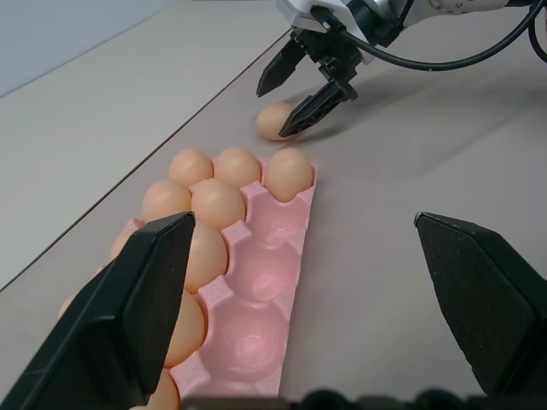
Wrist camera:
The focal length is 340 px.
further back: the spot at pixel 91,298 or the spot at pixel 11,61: the spot at pixel 11,61
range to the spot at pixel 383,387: 17 cm
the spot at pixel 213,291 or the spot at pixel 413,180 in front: the spot at pixel 213,291
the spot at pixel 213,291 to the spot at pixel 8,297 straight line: 18 cm
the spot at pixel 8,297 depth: 25 cm
